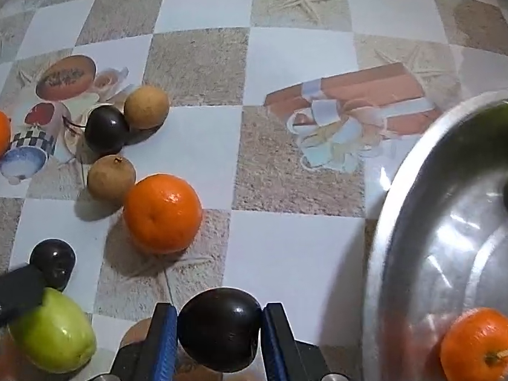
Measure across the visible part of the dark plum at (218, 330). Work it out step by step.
True size ≈ 2.9 cm
Edges: (212, 370), (225, 287)
Size in the image = √((225 − 212)² + (370 − 287)²) = 84 px
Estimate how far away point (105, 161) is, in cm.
18.5
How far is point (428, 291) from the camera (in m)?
0.153
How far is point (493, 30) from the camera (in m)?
0.186
